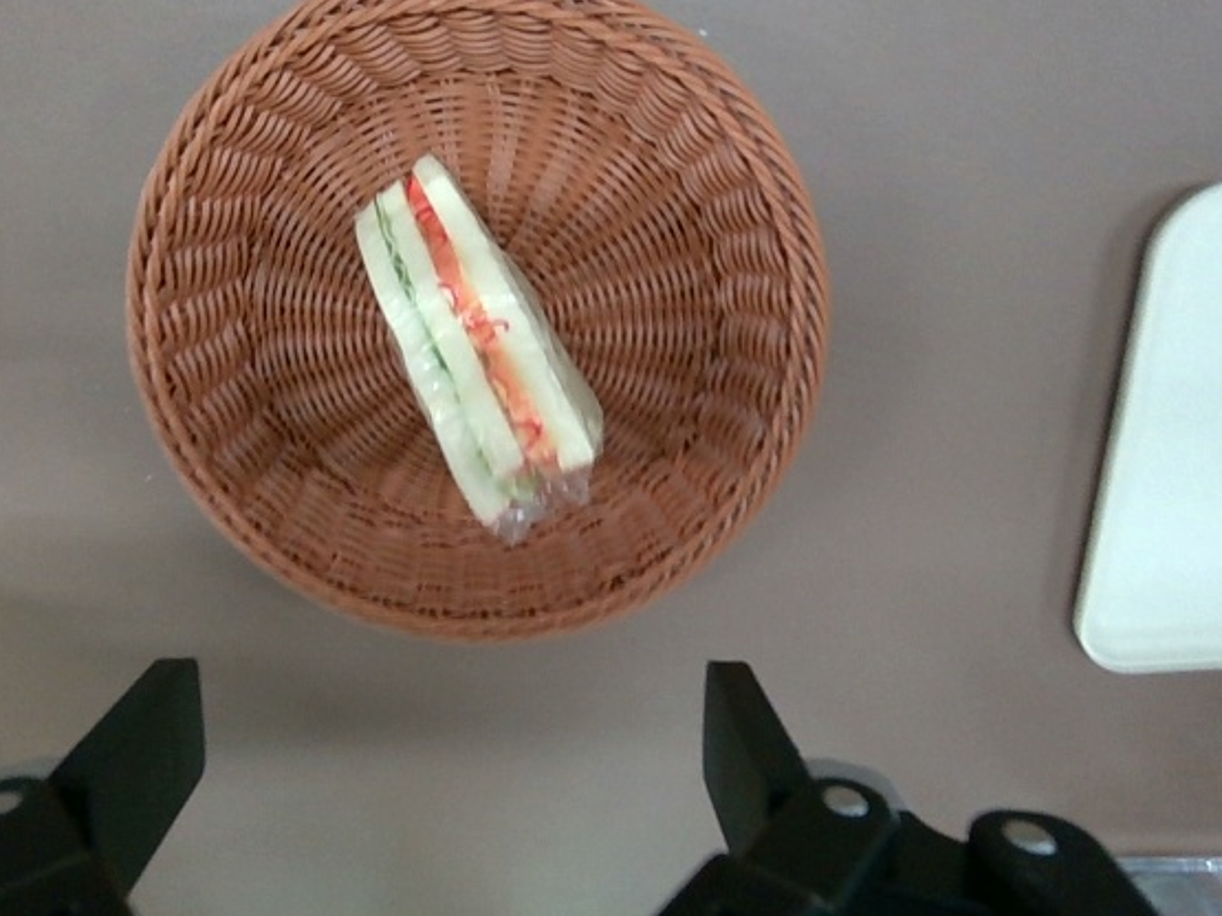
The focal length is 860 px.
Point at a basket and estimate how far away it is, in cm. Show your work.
Position in the image: (617, 157)
Edge pixels: (146, 402), (807, 202)
Span in pixels = √((807 − 146)² + (402 − 202)²) = 691 px
Actual span ≈ 28.8 cm
Distance = focal length × actual span / span in pixels = 860 × 28.8 / 691 = 35.8 cm
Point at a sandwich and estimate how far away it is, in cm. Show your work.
Position in the image: (509, 408)
Edge pixels: (410, 383), (539, 306)
Span in pixels = √((539 − 410)² + (383 − 306)²) = 150 px
Actual span ≈ 5.6 cm
Distance = focal length × actual span / span in pixels = 860 × 5.6 / 150 = 32.1 cm
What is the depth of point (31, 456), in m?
0.435
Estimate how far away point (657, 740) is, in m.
0.499
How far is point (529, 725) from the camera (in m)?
0.495
